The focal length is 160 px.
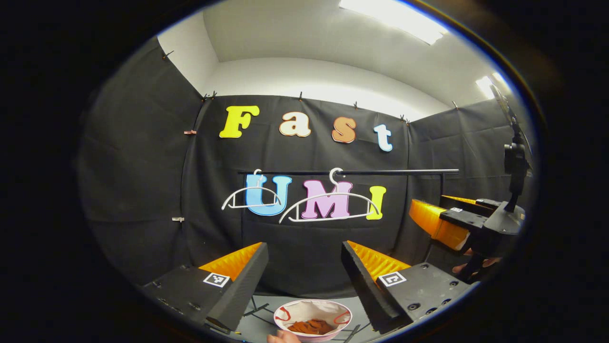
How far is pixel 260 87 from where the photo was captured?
1365mm

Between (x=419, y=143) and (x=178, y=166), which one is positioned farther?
(x=419, y=143)

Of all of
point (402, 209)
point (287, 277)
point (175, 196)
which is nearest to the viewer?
point (175, 196)

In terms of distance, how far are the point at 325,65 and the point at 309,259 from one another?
2.56 m

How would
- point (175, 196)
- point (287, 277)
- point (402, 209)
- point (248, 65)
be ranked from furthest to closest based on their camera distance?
point (248, 65) → point (402, 209) → point (287, 277) → point (175, 196)

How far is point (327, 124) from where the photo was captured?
3.715 feet

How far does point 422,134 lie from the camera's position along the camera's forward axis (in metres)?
1.01

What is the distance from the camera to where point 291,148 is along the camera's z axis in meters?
1.07

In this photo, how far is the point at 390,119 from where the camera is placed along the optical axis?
1173 mm

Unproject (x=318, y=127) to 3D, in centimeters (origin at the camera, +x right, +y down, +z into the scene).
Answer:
(11.0, -41.8, 112.0)

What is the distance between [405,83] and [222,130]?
8.344 ft

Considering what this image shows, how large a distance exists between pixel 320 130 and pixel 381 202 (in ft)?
2.60

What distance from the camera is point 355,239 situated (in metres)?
1.00

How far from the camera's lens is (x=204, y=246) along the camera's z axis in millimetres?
848

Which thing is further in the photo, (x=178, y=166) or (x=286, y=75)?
(x=286, y=75)

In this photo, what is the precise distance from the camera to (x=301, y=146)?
1079 millimetres

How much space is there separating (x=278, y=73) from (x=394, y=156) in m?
1.68

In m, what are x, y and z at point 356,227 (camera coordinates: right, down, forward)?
(0.382, 0.438, 1.016)

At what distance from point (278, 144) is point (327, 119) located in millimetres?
461

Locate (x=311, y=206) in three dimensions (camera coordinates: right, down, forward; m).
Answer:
(0.048, 0.237, 1.008)

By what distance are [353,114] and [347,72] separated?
1129 millimetres

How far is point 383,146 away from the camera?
3.698 ft

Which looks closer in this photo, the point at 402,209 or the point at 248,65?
the point at 402,209
